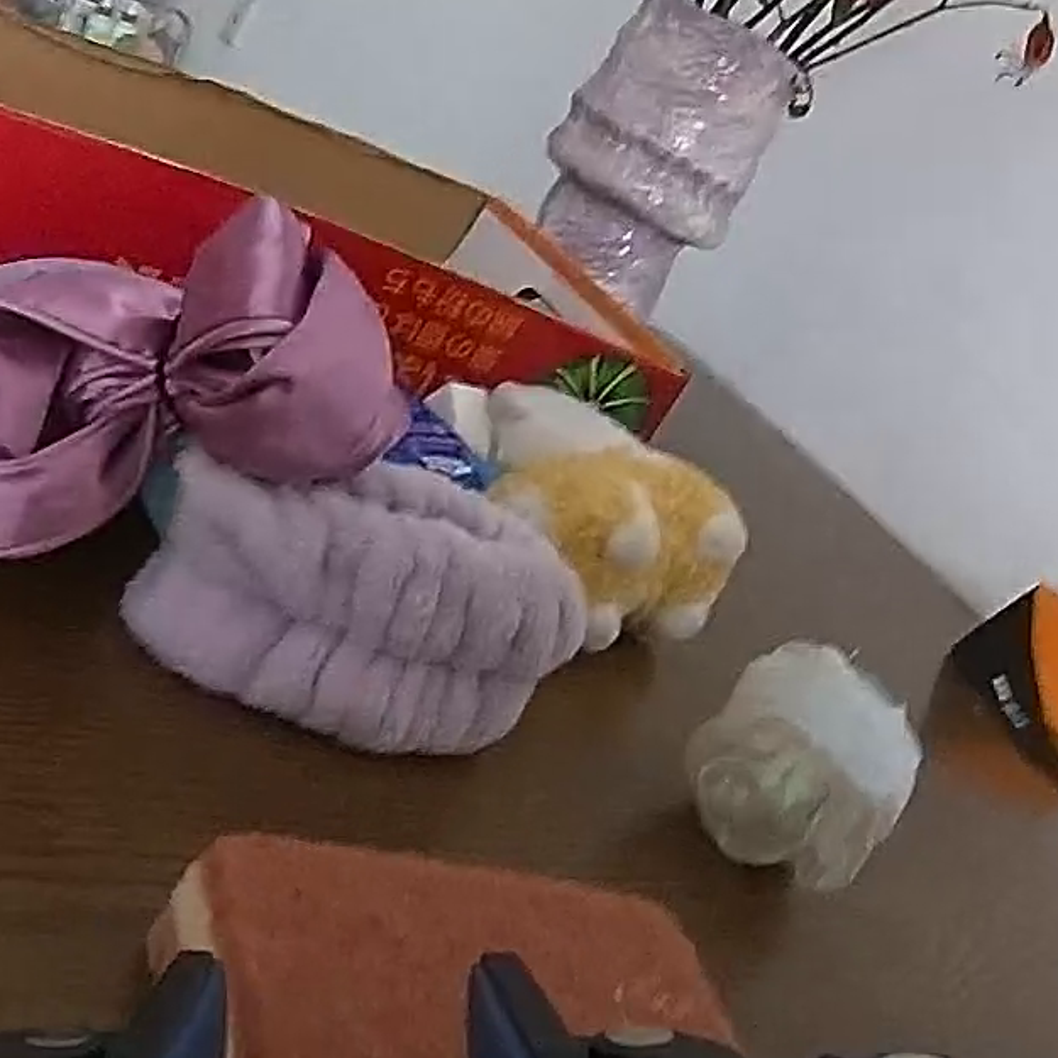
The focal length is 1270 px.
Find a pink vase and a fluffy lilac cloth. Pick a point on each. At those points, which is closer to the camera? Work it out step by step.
Pink vase: pixel (667, 127), depth ≈ 75.3 cm
Fluffy lilac cloth: pixel (385, 610), depth ≈ 28.0 cm
Comparison: 28.0 < 75.3
Closer to the camera: fluffy lilac cloth
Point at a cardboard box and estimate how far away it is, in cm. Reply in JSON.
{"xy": [19, 143], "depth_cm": 36.9}
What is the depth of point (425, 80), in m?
1.44
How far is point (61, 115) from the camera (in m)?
0.57
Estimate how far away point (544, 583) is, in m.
0.29
